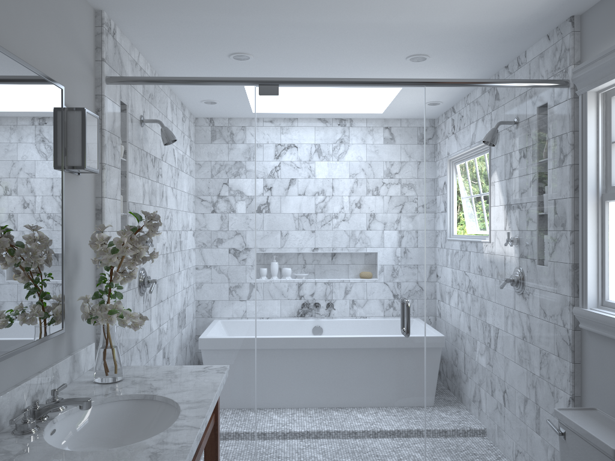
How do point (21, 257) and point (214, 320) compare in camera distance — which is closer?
point (21, 257)

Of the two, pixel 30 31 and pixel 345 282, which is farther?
pixel 345 282

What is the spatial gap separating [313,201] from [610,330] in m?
5.03

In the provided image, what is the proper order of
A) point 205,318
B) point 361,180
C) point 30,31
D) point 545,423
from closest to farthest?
point 30,31
point 545,423
point 205,318
point 361,180

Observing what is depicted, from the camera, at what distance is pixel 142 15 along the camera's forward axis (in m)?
2.59

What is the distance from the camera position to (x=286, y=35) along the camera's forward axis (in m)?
2.85

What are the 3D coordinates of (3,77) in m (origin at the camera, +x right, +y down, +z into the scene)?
(-0.95, -0.48, 1.67)

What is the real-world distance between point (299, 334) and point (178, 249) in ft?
5.81

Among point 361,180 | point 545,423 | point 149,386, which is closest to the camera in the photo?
point 149,386

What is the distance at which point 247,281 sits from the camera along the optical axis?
6677 mm

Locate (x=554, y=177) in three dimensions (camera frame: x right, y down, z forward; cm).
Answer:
(267, -57, 576)

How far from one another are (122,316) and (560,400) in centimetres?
416

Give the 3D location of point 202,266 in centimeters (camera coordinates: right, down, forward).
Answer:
(-136, 46, 687)

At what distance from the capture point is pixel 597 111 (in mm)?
2491

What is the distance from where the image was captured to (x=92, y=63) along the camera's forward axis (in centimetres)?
248

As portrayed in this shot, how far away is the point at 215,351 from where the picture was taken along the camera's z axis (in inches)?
226

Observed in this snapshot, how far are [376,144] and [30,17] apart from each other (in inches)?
236

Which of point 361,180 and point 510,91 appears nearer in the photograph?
point 510,91

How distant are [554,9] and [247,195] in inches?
201

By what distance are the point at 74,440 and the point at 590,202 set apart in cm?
239

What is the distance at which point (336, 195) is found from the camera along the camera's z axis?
7.15m

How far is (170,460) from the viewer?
4.75ft

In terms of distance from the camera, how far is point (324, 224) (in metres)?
6.95
